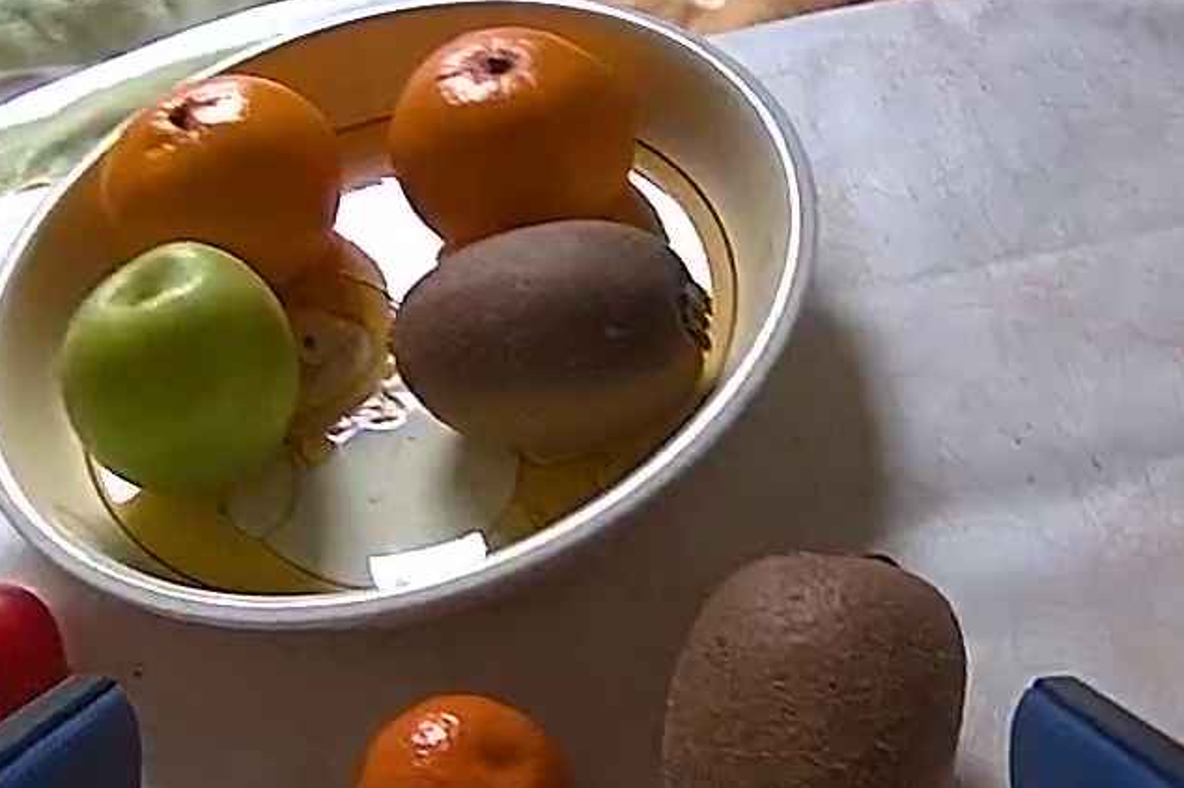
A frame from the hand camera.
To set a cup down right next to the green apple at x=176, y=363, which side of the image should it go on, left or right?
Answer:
left
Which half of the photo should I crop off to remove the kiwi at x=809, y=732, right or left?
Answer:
right
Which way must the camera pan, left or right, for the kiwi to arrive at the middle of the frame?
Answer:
right
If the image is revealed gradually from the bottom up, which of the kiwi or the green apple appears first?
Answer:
the kiwi
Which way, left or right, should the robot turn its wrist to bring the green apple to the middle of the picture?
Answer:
left
